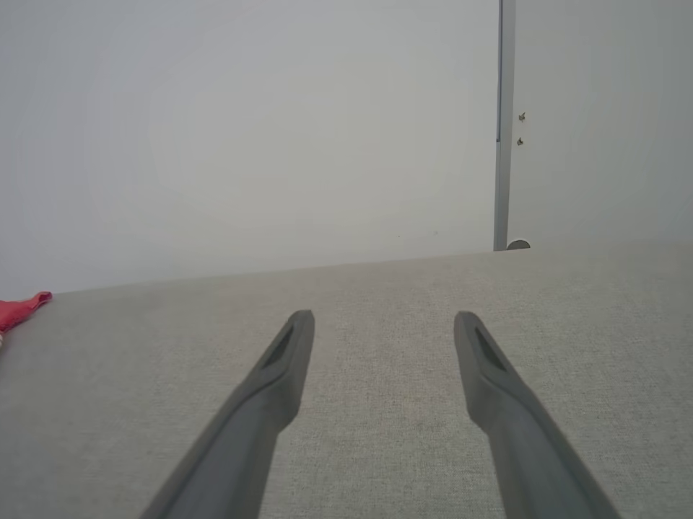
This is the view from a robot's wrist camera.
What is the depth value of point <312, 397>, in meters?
0.260 meters

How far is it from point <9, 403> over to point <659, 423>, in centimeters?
50.3 centimeters

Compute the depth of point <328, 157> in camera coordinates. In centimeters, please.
57.2 centimeters

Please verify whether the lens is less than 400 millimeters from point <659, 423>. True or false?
true

